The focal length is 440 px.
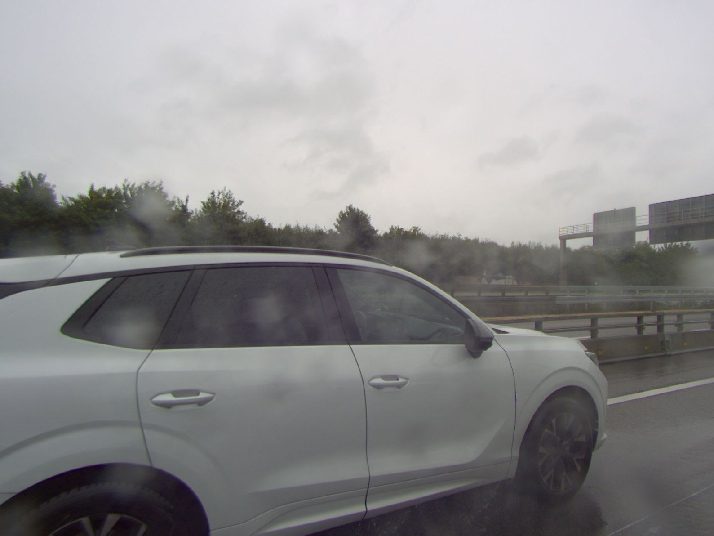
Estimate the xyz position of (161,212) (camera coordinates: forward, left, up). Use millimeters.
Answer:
(35141, 15472, 4183)

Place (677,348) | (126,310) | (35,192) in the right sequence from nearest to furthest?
(126,310) < (677,348) < (35,192)

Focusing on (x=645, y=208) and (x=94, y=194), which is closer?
(x=94, y=194)

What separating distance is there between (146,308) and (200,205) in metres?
39.4

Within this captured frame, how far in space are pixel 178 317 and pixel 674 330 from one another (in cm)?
1031

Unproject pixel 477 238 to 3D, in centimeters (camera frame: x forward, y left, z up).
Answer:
(6080, -1660, 393)

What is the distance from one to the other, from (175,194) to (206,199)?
2.44 meters

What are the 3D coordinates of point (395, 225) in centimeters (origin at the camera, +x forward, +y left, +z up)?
(4811, -419, 439)

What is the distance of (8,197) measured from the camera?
29.7m

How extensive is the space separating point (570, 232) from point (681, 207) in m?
11.9

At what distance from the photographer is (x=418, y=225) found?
48964 mm

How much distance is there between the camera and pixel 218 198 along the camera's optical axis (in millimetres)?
38456

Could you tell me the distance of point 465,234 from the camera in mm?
60162

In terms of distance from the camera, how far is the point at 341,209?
4559cm

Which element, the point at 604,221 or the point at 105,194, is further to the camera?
the point at 604,221

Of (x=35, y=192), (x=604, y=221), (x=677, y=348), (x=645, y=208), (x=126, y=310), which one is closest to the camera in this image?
(x=126, y=310)

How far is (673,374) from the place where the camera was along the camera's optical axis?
30.0 ft

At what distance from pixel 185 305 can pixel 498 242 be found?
2290 inches

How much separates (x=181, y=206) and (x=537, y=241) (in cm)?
4446

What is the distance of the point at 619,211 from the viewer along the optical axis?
5076cm

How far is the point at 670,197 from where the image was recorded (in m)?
45.7

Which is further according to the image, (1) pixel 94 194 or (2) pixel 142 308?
(1) pixel 94 194

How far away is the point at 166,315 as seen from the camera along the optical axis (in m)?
2.08
